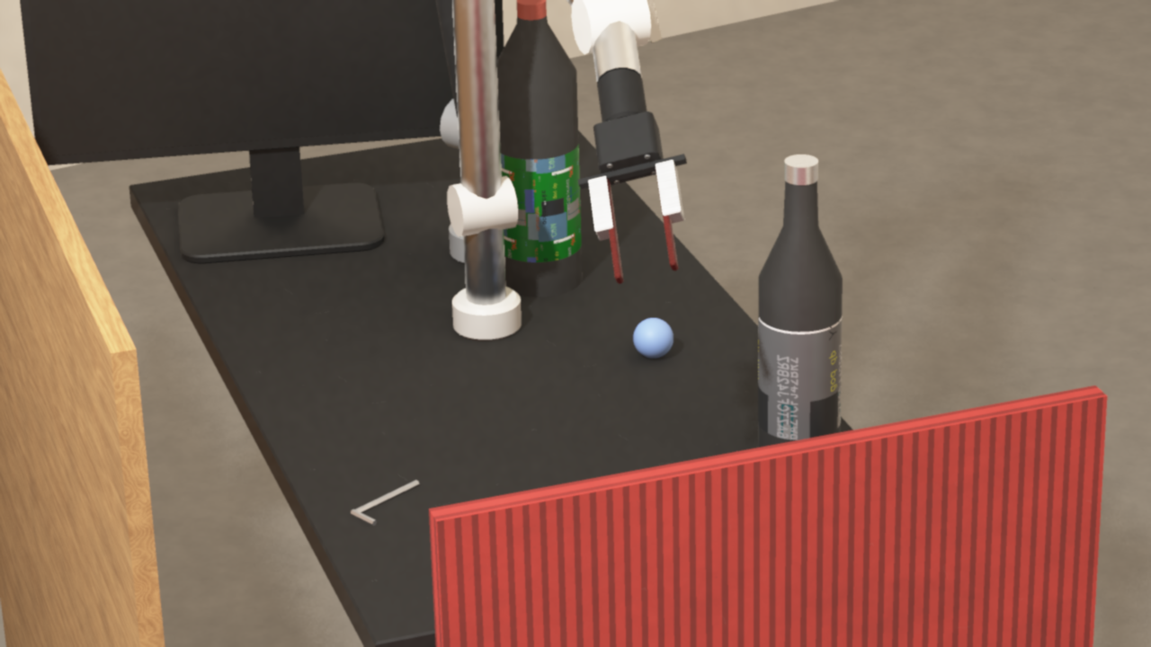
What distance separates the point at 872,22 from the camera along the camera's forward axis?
6585 millimetres

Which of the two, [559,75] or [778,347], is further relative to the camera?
[559,75]

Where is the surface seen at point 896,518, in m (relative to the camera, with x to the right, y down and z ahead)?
(0.250, 0.152, 2.391)

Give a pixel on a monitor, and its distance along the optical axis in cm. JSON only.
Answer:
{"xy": [241, 101], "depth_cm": 330.0}

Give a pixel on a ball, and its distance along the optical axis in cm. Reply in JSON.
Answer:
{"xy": [653, 338], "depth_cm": 303.5}

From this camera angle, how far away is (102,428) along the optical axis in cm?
250.5

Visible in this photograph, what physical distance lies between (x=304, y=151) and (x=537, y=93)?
2965 millimetres

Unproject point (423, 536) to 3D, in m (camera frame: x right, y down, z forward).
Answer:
(-0.136, 0.191, 2.749)

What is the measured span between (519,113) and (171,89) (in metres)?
0.416

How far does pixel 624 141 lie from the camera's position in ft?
8.818

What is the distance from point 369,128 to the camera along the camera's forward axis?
3334 mm

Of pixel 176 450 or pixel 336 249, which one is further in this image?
pixel 176 450

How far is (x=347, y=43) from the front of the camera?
3.288m

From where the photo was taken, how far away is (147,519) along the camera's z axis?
245.8 cm

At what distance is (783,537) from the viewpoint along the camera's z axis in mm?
2363

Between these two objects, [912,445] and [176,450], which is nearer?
[912,445]

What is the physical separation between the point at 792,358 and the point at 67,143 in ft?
3.054

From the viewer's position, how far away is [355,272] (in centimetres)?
326.0

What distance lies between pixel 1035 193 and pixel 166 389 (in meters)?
1.703
